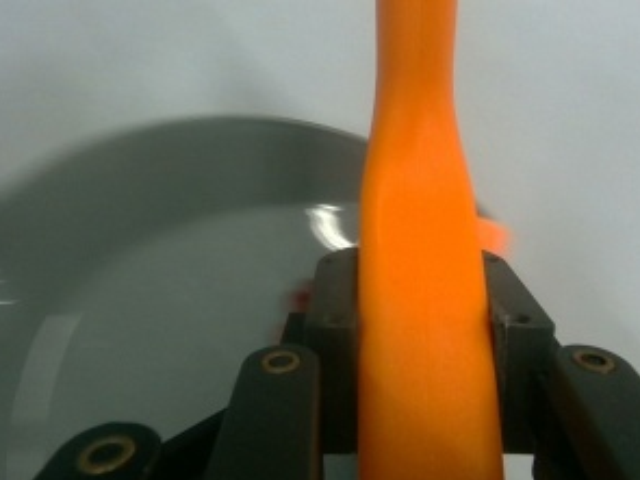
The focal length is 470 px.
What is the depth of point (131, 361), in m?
0.157
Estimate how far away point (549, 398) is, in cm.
7.2
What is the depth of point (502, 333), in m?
0.077
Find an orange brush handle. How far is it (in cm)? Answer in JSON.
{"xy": [428, 437], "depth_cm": 7.3}
